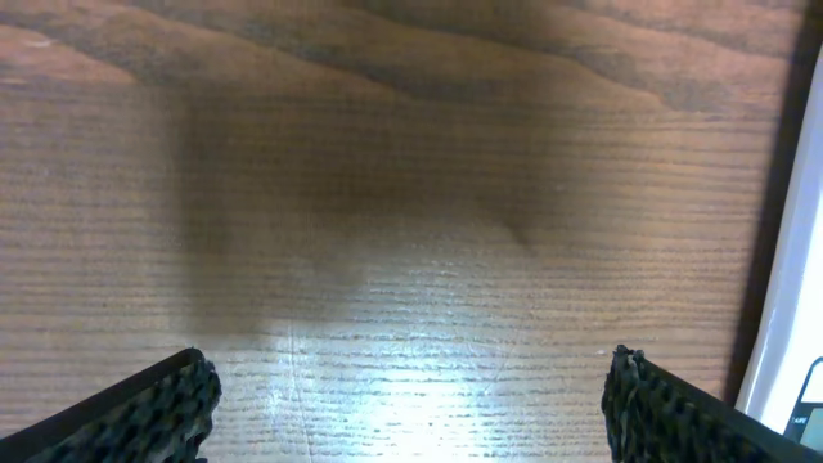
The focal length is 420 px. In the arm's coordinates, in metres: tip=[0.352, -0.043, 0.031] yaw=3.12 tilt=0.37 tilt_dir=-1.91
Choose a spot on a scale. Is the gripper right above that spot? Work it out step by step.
Scale: pixel (781, 392)
Going straight down, the gripper lands at: (395, 320)
Offset right in the image ≈ 0.122 m
Offset up in the image ≈ -0.020 m
Image right, in the arm's axes = (cos(yaw), sin(yaw)) = (cos(3.12), sin(3.12)) = (-1.000, 0.022)
Image up, in the arm's axes = (-sin(yaw), cos(yaw)) = (-0.022, -1.000)
Move = offset right × image right + offset up × image up = 0.122 × (-1.000, 0.022) + (-0.020) × (-0.022, -1.000) = (-0.122, 0.023) m
Goal = tip + move = (0.352, -0.043) + (-0.122, 0.023) = (0.230, -0.020) m
Distance to move = √((-0.122)² + 0.023²) = 0.124 m
Lined up (within 0.02 m)? 0.124 ≥ 0.02, so no
